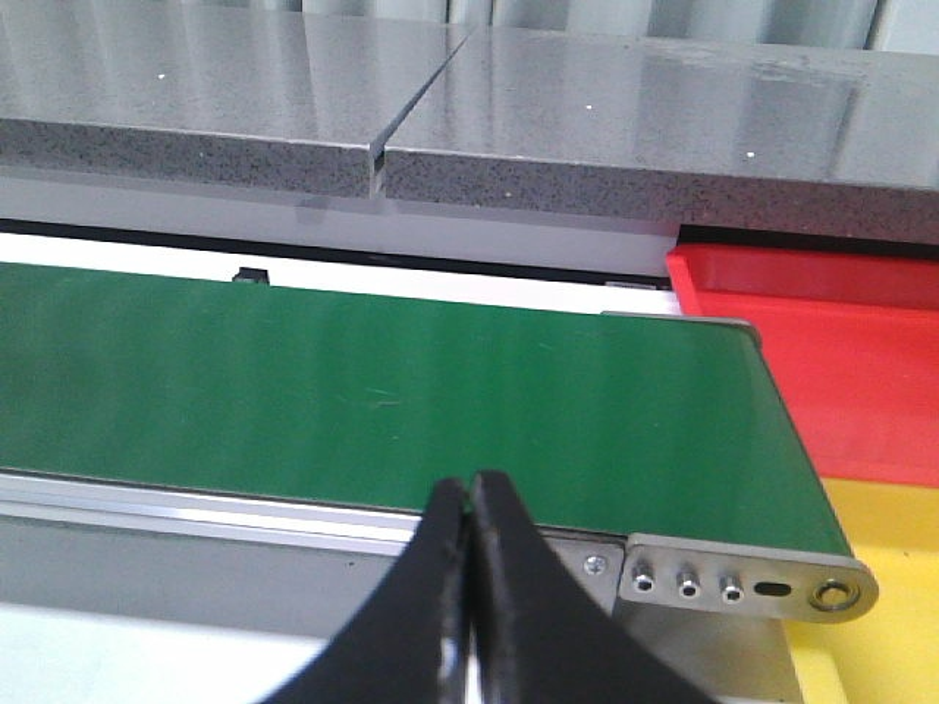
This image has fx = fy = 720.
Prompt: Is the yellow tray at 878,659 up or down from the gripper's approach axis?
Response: down

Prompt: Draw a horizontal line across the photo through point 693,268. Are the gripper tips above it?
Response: no

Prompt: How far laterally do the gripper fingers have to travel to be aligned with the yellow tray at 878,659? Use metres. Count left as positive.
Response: -0.156

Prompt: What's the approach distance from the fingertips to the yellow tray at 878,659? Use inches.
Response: 4.8

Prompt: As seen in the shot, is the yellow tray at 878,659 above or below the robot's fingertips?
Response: below

